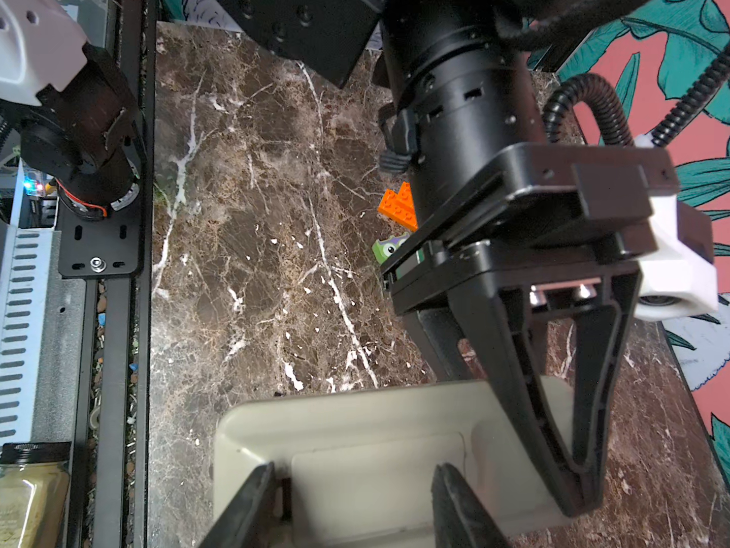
Would the orange brick @ x=398, y=207 remain out ahead of the end effector after it moves 30 inches forward?
=> no
Report the depth value at the beige tray @ x=375, y=464. Answer in inches. Roughly is fine.
=> about 4 inches
The orange brick @ x=398, y=207, left of the hand or right of it?
=> right
